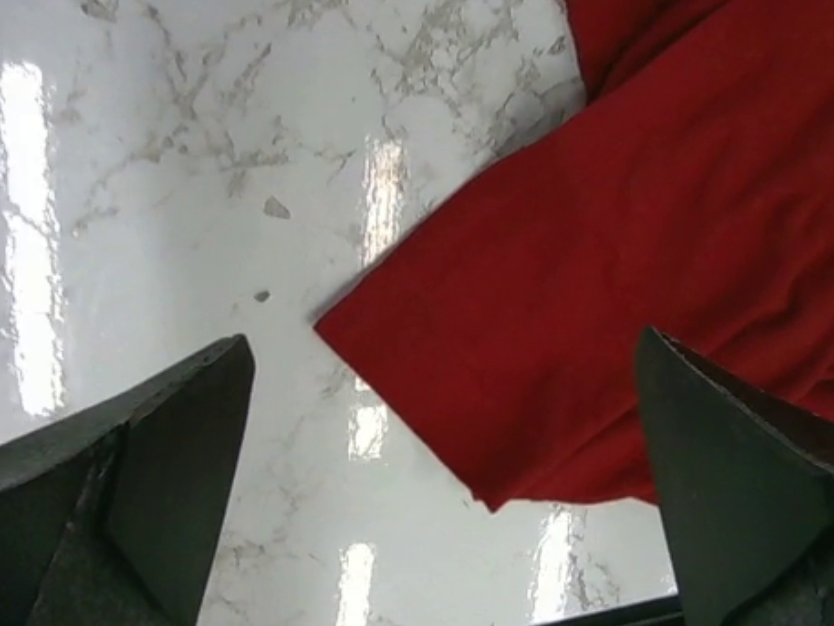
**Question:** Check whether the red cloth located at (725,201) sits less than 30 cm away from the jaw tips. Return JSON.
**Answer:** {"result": true}

